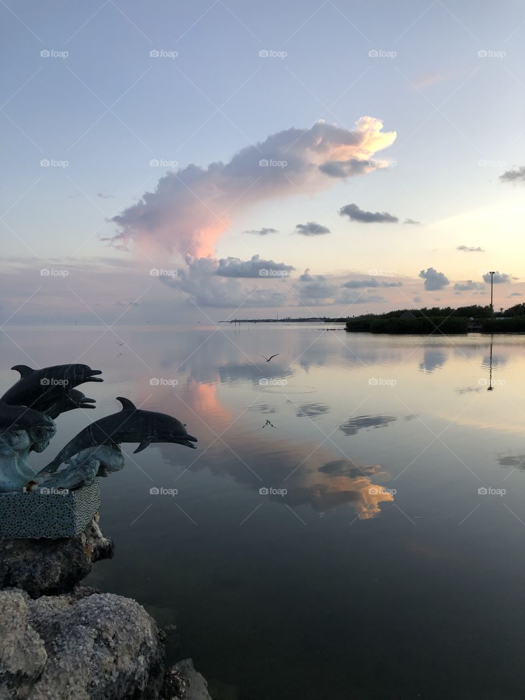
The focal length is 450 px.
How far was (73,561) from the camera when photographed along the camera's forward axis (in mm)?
8422

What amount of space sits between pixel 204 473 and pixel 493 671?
913 centimetres

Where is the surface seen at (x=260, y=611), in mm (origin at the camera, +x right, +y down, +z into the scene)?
(-43, 4538, 7863)

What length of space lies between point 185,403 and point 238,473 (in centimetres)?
1072

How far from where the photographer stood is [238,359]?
48.1 meters

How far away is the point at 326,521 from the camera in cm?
1093

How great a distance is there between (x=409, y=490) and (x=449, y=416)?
33.3ft

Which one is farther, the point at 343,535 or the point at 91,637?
the point at 343,535

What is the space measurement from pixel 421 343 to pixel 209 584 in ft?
227

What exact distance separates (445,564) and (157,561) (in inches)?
230

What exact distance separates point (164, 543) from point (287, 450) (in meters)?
6.90

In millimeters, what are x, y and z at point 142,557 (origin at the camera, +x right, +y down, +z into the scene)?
(-2525, 4365, 9516)

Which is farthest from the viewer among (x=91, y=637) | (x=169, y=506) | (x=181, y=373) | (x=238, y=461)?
(x=181, y=373)

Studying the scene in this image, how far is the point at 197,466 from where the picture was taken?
14750mm

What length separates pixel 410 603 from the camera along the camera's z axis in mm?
7961

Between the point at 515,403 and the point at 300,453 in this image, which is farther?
the point at 515,403

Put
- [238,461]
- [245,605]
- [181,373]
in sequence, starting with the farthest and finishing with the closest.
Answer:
[181,373], [238,461], [245,605]

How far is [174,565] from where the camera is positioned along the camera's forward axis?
30.2ft

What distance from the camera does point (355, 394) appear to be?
27.3 meters

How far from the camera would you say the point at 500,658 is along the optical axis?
677cm

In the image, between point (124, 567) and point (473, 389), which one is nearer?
point (124, 567)

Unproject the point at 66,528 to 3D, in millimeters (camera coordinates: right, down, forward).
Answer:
(-3629, 3304, 8398)

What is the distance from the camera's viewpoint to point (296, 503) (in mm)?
12000
